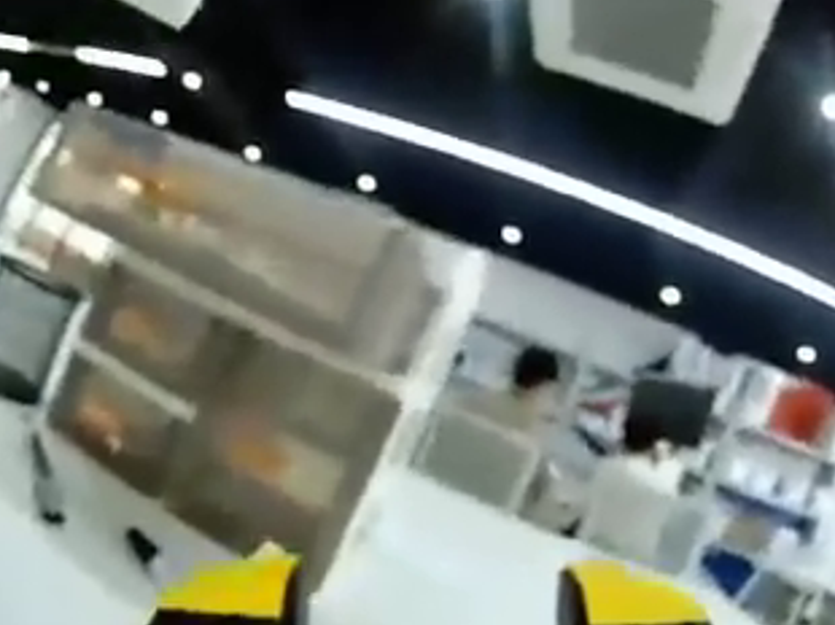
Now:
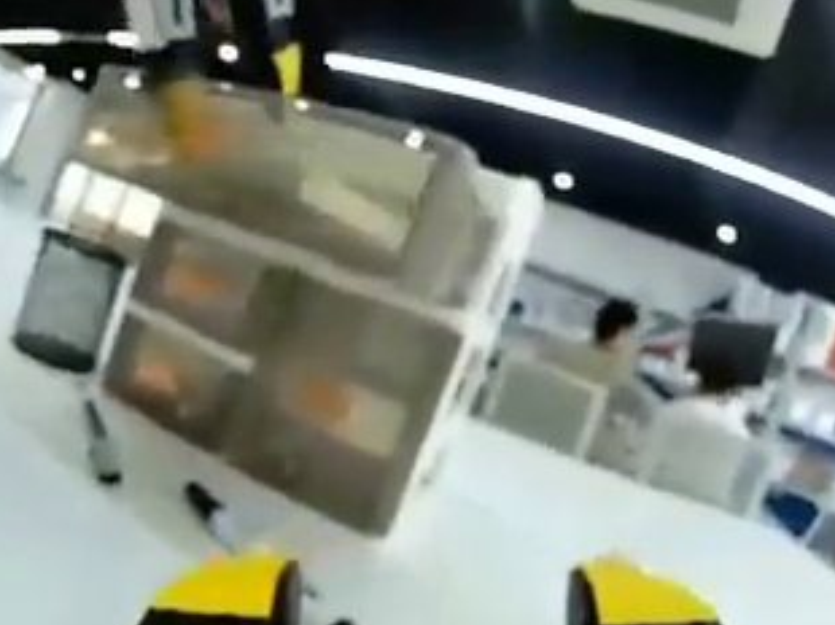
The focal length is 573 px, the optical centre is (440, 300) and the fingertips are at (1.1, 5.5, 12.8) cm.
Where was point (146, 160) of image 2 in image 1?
[101, 201]
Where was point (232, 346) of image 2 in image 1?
[176, 393]
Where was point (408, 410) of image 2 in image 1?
[345, 467]
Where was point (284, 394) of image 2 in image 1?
[224, 444]
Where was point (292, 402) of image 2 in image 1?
[231, 453]
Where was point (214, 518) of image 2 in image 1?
[152, 564]
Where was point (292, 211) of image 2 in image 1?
[240, 269]
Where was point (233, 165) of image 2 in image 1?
[186, 218]
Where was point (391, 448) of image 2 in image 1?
[328, 502]
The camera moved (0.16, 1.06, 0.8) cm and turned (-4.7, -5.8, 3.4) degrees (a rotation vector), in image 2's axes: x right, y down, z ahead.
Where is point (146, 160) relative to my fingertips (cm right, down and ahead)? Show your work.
Match in image 1: (101, 201)
Lens distortion: too large to triangulate
Depth ~ 24.6 cm
Right of the camera ~ -14.3 cm
Down from the camera ~ -6.8 cm
Offset = (right, down, depth) - fingertips = (-14.3, -6.8, 24.6) - (1.1, 5.5, 12.8) = (-15.4, -12.3, 11.8) cm
Would closing now pinch that exact spot? no
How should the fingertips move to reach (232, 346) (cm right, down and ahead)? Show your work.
Match in image 1: (176, 393)
Lens distortion: too large to triangulate
Depth ~ 33.5 cm
Right of the camera ~ -12.8 cm
Down from the camera ~ 2.8 cm
Offset = (right, down, depth) - fingertips = (-12.8, 2.8, 33.5) - (1.1, 5.5, 12.8) = (-13.9, -2.7, 20.7) cm
Would closing now pinch that exact spot? no
